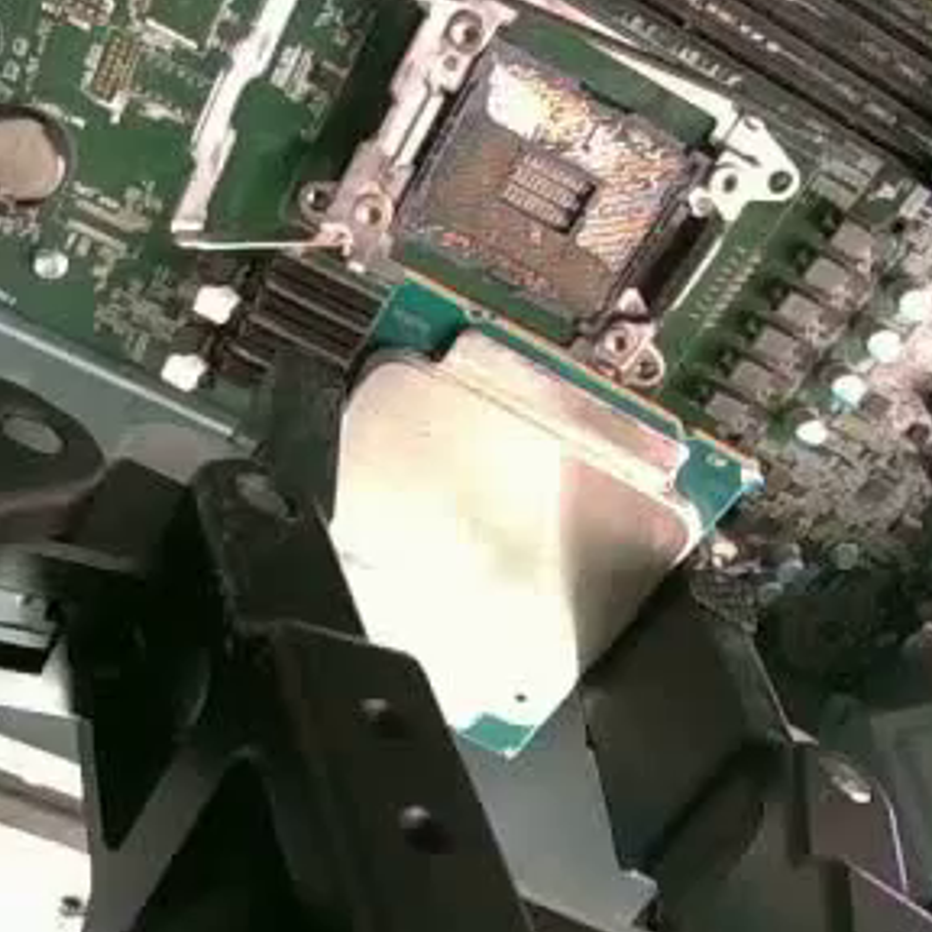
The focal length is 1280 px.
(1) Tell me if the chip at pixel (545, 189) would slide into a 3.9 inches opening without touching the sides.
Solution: Yes.
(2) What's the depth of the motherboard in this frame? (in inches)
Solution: Approximately 12 inches.
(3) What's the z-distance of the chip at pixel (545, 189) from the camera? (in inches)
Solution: Approximately 12 inches.
